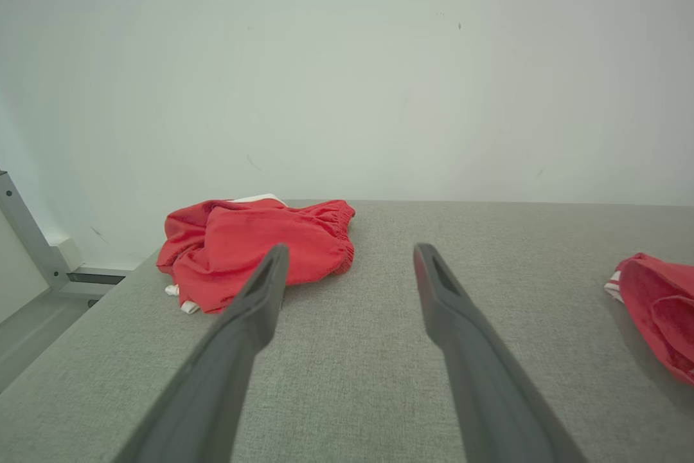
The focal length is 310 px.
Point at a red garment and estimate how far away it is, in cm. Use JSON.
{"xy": [222, 233], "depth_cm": 28.6}
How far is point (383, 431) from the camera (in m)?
0.19
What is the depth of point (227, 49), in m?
0.56
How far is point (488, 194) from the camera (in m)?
0.63
